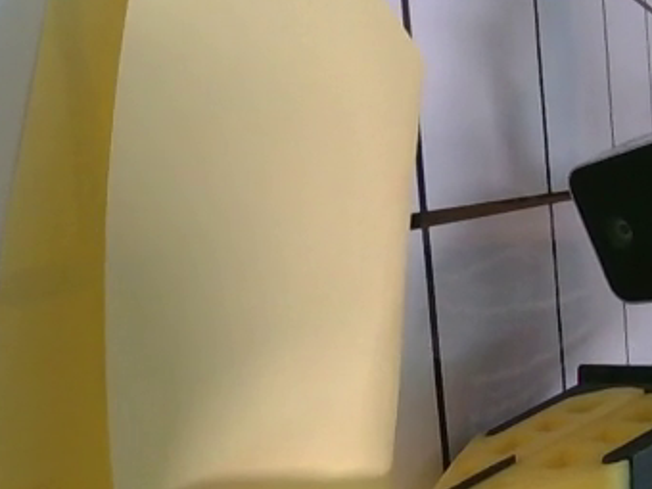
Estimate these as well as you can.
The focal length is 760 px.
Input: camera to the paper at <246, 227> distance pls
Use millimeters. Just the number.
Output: 122
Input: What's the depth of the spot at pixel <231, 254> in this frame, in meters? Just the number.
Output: 0.119
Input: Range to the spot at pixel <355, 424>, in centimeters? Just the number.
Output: 14.9
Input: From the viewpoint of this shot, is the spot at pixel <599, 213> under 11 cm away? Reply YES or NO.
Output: NO
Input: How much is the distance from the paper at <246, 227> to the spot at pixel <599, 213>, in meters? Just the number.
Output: 0.119
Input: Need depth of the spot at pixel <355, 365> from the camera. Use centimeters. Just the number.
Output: 14.9
